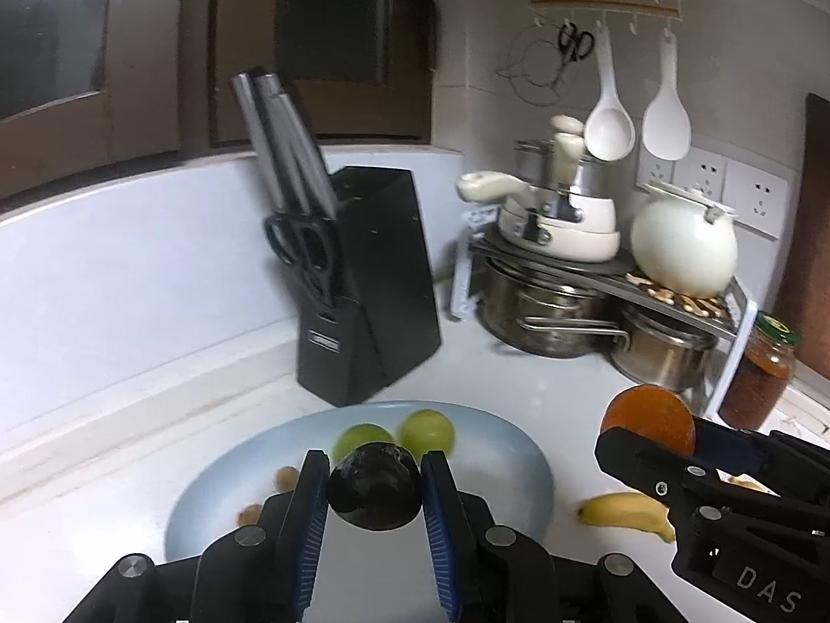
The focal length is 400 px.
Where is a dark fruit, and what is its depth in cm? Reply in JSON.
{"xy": [374, 489], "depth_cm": 10.6}
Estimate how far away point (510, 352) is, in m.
0.522
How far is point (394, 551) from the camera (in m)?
0.265
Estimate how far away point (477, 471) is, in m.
0.332
